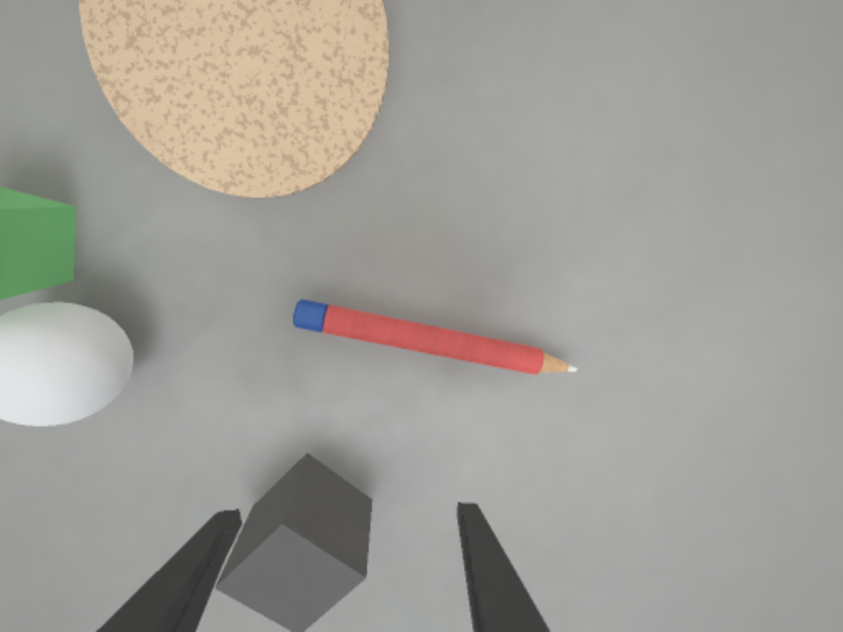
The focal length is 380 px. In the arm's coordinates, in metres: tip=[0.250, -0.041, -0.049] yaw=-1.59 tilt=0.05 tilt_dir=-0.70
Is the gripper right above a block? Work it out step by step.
Block: at (300, 547)
Going straight down, the gripper lands at: (362, 427)
Gap right in the picture: about -0.020 m
Gap up in the picture: about -0.021 m
Picture right, in the arm's axes = (cos(yaw), sin(yaw)) = (cos(-1.59), sin(-1.59)) = (-0.019, -1.000)
Picture up, in the arm's axes = (-sin(yaw), cos(yaw)) = (1.000, -0.019)
Move = gap right * picture right + gap up * picture up = -0.020 * (-0.019, -1.000) + (-0.021) * (1.000, -0.019) = (-0.021, 0.020) m
Goal = tip + move = (0.250, -0.041) + (-0.021, 0.020) = (0.229, -0.021) m
Length of the move = sqrt((-0.021)^2 + 0.020^2) = 0.029 m
Lined up (within 0.02 m)? 0.029 >= 0.02, so no
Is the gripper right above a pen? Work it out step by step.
Pen: at (423, 338)
Going straight down, the gripper lands at: (362, 427)
Gap right in the picture: about 0.026 m
Gap up in the picture: about 0.044 m
Picture right, in the arm's axes = (cos(yaw), sin(yaw)) = (cos(-1.59), sin(-1.59)) = (-0.019, -1.000)
Picture up, in the arm's axes = (-sin(yaw), cos(yaw)) = (1.000, -0.019)
Move = gap right * picture right + gap up * picture up = 0.026 * (-0.019, -1.000) + 0.044 * (1.000, -0.019) = (0.044, -0.027) m
Goal = tip + move = (0.250, -0.041) + (0.044, -0.027) = (0.294, -0.068) m
Length of the move = sqrt(0.044^2 + (-0.027)^2) = 0.052 m
Lined up (within 0.02 m)? 0.052 >= 0.02, so no
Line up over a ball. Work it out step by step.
Ball: at (60, 362)
Going straight down, the gripper lands at: (362, 427)
Gap right in the picture: about -0.082 m
Gap up in the picture: about 0.048 m
Picture right, in the arm's axes = (cos(yaw), sin(yaw)) = (cos(-1.59), sin(-1.59)) = (-0.019, -1.000)
Picture up, in the arm's axes = (-sin(yaw), cos(yaw)) = (1.000, -0.019)
Move = gap right * picture right + gap up * picture up = -0.082 * (-0.019, -1.000) + 0.048 * (1.000, -0.019) = (0.050, 0.081) m
Goal = tip + move = (0.250, -0.041) + (0.050, 0.081) = (0.300, 0.040) m
Length of the move = sqrt(0.050^2 + 0.081^2) = 0.095 m
Already lined up (within 0.02 m)? 0.095 >= 0.02, so no
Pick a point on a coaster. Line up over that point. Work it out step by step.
Coaster: at (242, 84)
Going straight down, the gripper lands at: (362, 427)
Gap right in the picture: about -0.028 m
Gap up in the picture: about 0.127 m
Picture right, in the arm's axes = (cos(yaw), sin(yaw)) = (cos(-1.59), sin(-1.59)) = (-0.019, -1.000)
Picture up, in the arm's axes = (-sin(yaw), cos(yaw)) = (1.000, -0.019)
Move = gap right * picture right + gap up * picture up = -0.028 * (-0.019, -1.000) + 0.127 * (1.000, -0.019) = (0.128, 0.026) m
Goal = tip + move = (0.250, -0.041) + (0.128, 0.026) = (0.378, -0.015) m
Length of the move = sqrt(0.128^2 + 0.026^2) = 0.131 m
Already lined up (within 0.02 m)? 0.131 >= 0.02, so no
